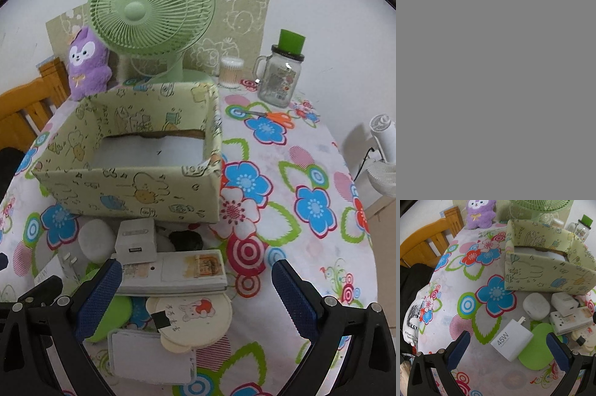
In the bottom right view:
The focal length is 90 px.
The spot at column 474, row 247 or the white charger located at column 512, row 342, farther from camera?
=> The spot at column 474, row 247 is deeper.
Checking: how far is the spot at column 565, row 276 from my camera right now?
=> Approximately 11.7 centimetres.
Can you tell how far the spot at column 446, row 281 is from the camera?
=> 22.0 centimetres.
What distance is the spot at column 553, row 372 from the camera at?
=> Depth: 11.4 centimetres.
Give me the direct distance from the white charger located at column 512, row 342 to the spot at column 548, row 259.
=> They're about 12.8 centimetres apart.
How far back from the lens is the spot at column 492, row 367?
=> That's 13.5 centimetres.
